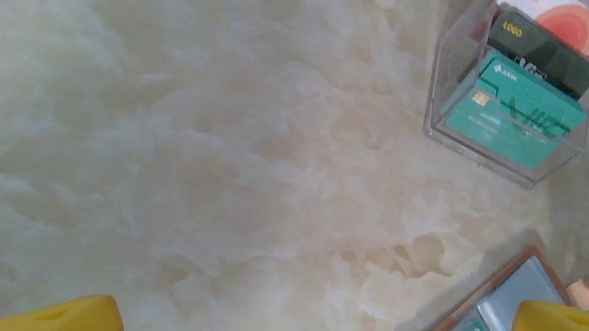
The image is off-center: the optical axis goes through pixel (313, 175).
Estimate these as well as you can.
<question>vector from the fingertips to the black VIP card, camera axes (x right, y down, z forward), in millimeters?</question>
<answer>(141, -131, 178)</answer>
